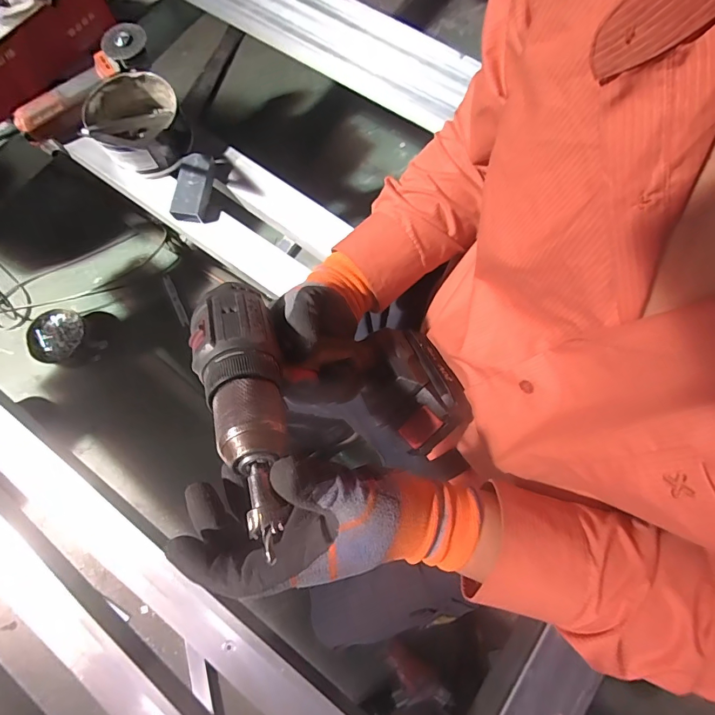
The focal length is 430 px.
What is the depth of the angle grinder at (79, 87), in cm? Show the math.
Opposite edges: (5, 138), (144, 30)
Real span ≈ 32.2 cm
Span in pixels = √((144 − 5)² + (138 − 30)²) = 176 px
Distance = focal length × real span ÷ span in pixels = 430 × 32.2 ÷ 176 = 78.7 cm
